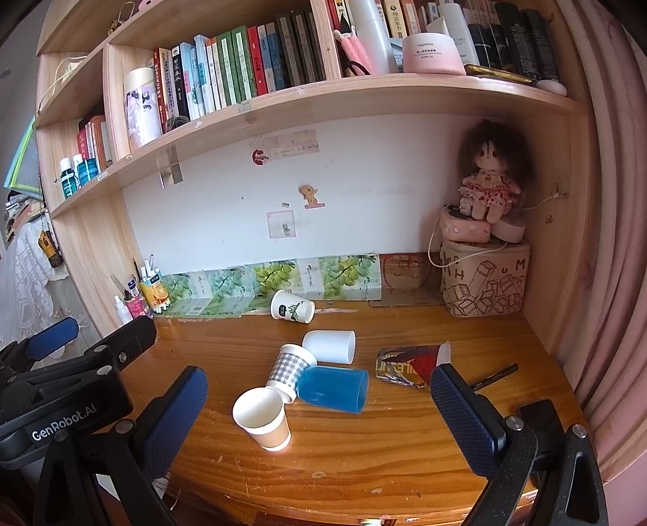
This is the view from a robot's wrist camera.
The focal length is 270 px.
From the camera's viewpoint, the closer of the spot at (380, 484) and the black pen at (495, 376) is the spot at (380, 484).
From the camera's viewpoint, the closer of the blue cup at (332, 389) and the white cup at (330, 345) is the blue cup.
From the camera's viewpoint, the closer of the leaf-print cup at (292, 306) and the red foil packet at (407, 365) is the red foil packet.
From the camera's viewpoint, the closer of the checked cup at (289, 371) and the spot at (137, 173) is the checked cup at (289, 371).
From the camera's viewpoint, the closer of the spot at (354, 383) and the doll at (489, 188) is the spot at (354, 383).
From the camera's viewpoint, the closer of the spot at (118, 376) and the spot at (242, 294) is the spot at (118, 376).
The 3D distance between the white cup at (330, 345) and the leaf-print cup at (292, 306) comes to 16.4 cm.
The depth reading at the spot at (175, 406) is 7.5 cm.
